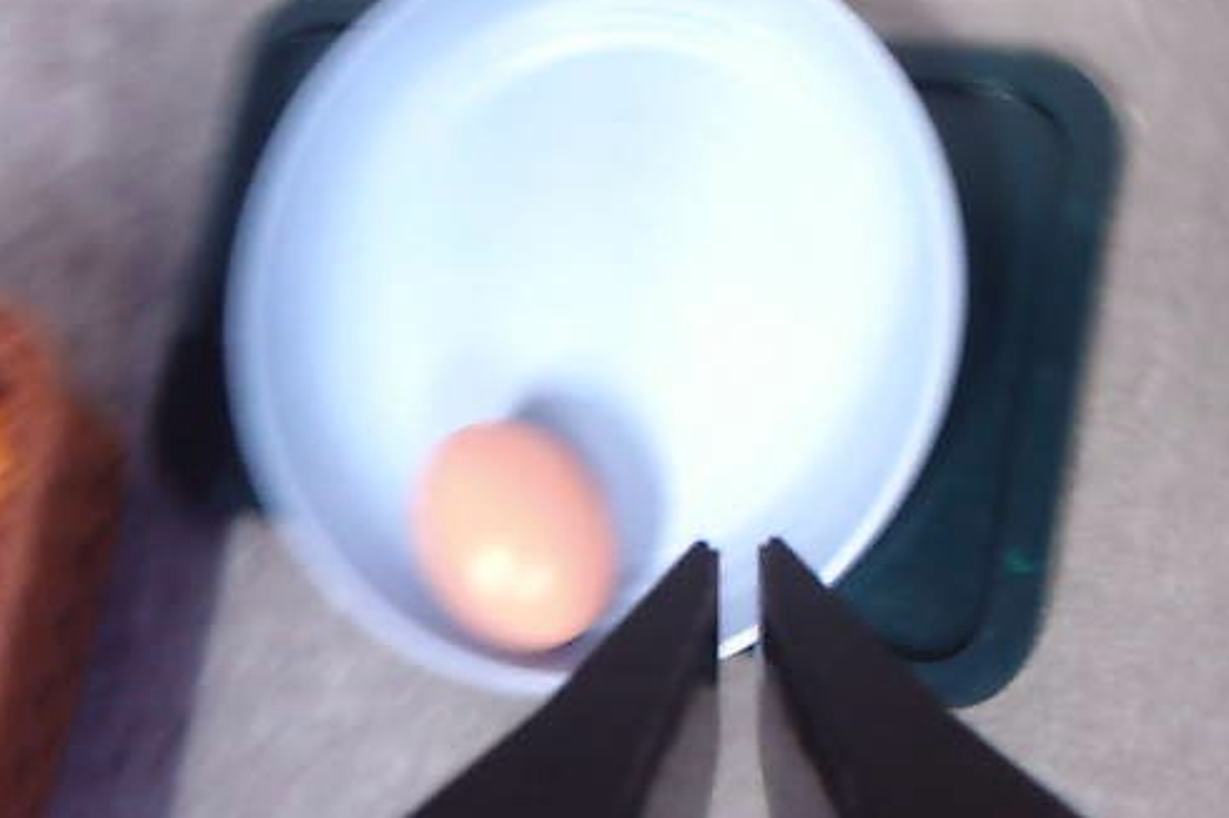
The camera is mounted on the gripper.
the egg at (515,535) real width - 4.7 cm
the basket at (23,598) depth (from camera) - 29.2 cm
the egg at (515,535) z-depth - 26.9 cm
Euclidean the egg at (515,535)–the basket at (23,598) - 13.4 cm
